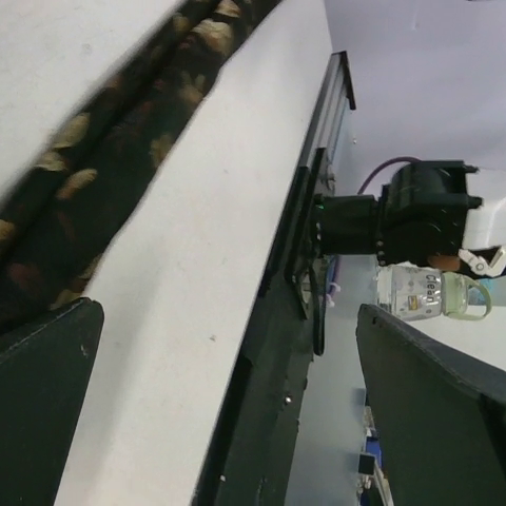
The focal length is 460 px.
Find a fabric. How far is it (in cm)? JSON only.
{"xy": [22, 271], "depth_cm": 13.2}
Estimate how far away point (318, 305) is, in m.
0.487
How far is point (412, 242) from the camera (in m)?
0.414
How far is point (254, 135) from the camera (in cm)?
34.3
